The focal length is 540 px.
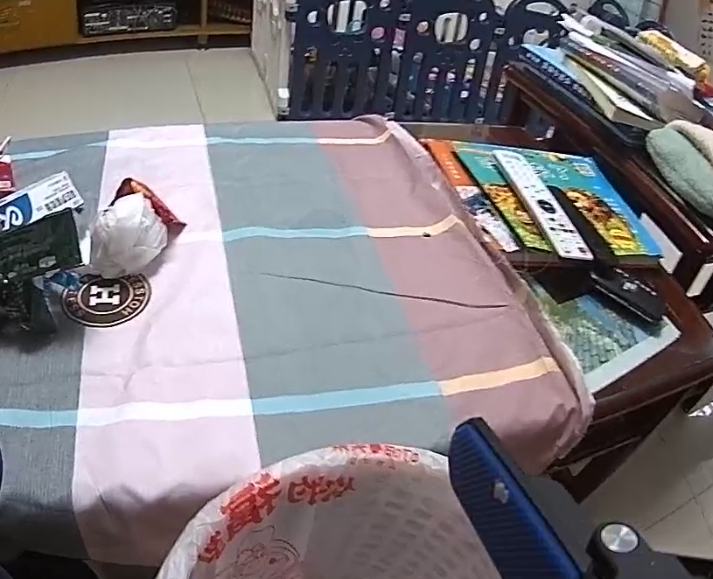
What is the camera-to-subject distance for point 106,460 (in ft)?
1.091

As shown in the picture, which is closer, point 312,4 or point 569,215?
point 569,215

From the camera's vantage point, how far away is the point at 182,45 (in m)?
2.326

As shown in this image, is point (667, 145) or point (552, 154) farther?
point (552, 154)

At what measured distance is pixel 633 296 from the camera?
1.857 feet

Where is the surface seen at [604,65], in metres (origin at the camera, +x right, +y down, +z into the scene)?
(0.422, -0.347, 0.755)

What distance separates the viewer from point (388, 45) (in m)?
1.701

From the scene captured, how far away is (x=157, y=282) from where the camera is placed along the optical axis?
47.3 cm

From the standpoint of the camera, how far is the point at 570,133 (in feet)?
2.756

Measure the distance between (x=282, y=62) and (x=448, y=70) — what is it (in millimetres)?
600

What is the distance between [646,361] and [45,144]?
0.787 metres

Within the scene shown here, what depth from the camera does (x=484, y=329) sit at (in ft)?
1.647

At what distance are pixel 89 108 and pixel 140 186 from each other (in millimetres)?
1603

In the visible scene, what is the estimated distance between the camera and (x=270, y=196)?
607 mm

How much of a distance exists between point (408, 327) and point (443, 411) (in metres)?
0.091

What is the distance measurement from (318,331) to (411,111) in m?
1.604

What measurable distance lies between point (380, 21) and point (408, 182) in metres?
1.208

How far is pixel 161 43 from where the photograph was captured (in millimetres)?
2310

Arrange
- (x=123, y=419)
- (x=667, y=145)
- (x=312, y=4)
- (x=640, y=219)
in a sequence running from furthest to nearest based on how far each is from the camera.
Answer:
(x=312, y=4)
(x=640, y=219)
(x=667, y=145)
(x=123, y=419)

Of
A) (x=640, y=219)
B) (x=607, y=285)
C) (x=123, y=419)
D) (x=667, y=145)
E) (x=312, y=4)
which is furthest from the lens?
(x=312, y=4)

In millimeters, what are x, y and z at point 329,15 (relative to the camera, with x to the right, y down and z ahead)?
(-51, -869, 1566)

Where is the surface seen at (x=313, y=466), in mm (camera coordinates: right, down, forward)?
(-25, 119, 351)
